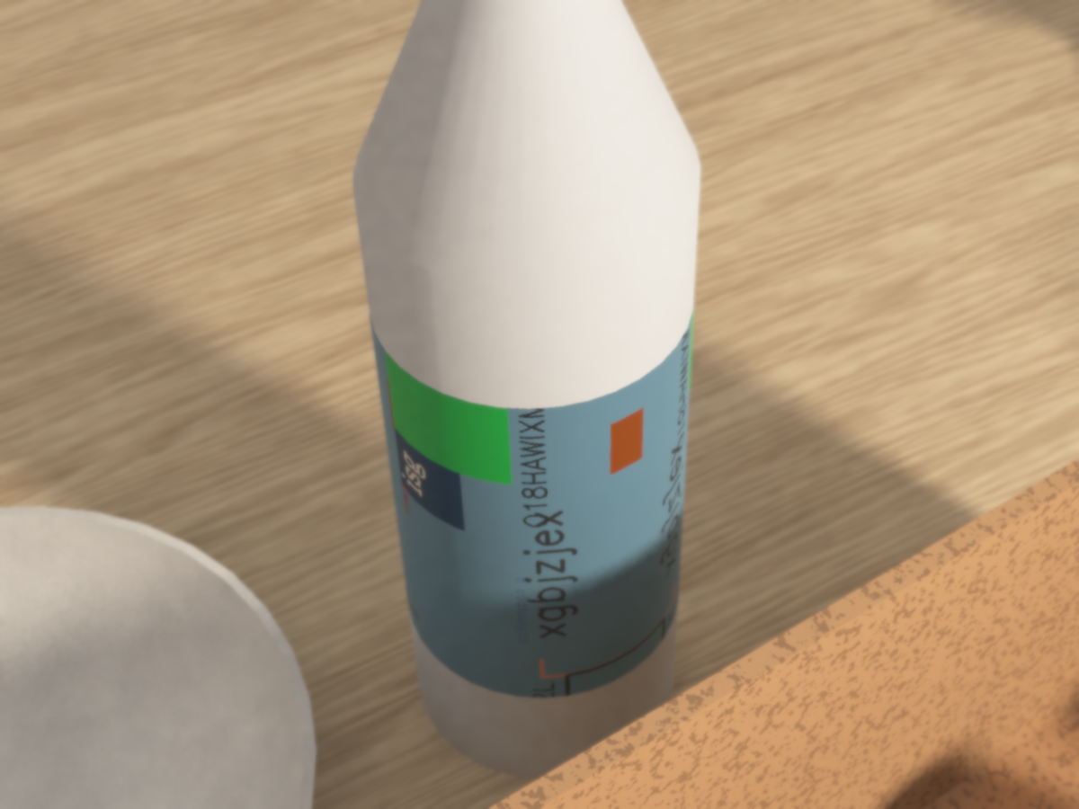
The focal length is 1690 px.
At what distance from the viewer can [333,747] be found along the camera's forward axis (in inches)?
19.14

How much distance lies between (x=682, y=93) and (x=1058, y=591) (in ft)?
1.108

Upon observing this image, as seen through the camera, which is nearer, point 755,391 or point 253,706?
point 253,706

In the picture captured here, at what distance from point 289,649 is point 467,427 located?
113 millimetres

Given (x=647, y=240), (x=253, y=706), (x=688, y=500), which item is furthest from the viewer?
(x=688, y=500)

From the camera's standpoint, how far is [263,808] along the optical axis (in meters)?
0.446

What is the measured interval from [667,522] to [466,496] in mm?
58

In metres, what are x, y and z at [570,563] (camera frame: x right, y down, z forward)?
(0.007, 0.038, 0.409)

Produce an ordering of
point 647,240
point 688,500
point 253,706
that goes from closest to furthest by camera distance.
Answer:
1. point 647,240
2. point 253,706
3. point 688,500

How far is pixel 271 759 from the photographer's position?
1.488 ft

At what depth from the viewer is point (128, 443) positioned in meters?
0.572

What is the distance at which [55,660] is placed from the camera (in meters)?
0.496

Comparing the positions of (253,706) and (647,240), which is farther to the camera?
(253,706)

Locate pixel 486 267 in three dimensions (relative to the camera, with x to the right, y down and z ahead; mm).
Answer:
(-11, -28, 343)

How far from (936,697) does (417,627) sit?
0.139 meters

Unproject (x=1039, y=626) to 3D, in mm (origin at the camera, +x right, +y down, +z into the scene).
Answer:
(127, 57, 431)

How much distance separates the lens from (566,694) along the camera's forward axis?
1.469ft

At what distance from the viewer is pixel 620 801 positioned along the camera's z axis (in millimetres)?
354

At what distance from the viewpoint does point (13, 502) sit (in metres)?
0.555

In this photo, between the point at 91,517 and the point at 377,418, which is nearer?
the point at 91,517

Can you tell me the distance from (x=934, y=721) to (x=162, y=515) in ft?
0.842

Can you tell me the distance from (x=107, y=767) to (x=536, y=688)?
129mm

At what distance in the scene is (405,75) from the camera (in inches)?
13.50
